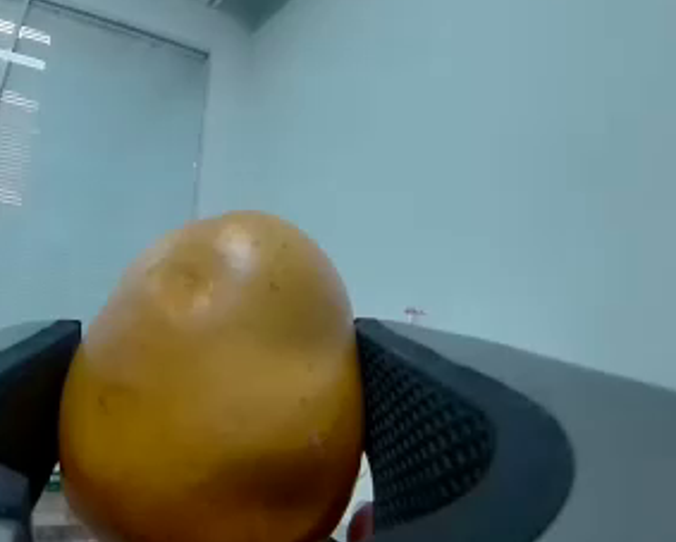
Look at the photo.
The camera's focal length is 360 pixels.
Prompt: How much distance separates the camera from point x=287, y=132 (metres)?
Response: 1.74

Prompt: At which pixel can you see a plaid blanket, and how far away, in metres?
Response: Not in this picture.

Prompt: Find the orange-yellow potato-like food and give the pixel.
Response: x=213, y=404

